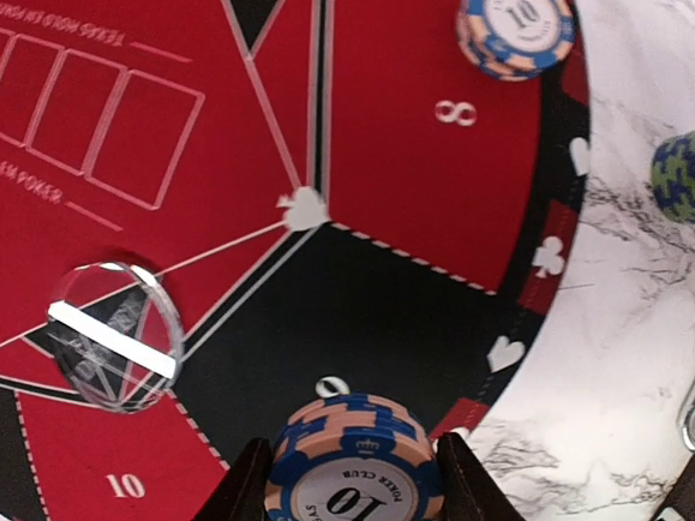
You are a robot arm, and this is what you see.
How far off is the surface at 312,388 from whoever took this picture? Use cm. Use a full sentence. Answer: The surface at 312,388 has a depth from the camera of 15.0cm.
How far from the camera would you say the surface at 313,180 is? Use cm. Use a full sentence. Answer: The distance between the camera and the surface at 313,180 comes out to 14.1cm.
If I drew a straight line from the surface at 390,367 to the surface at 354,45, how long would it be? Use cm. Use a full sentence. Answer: The distance of the surface at 390,367 from the surface at 354,45 is about 11.9cm.
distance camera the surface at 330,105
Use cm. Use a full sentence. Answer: The distance between the lens and the surface at 330,105 is 13.8cm.
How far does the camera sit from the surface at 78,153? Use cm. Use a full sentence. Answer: The range from the camera to the surface at 78,153 is 13.7cm.
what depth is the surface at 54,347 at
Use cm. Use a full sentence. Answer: From the viewpoint of this photo, the surface at 54,347 is 14.2cm away.
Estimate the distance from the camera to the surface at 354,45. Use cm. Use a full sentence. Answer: Measured from the camera, the surface at 354,45 is 13.5cm away.
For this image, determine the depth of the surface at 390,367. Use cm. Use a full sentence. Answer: Looking through the camera, the surface at 390,367 is about 15.0cm away.
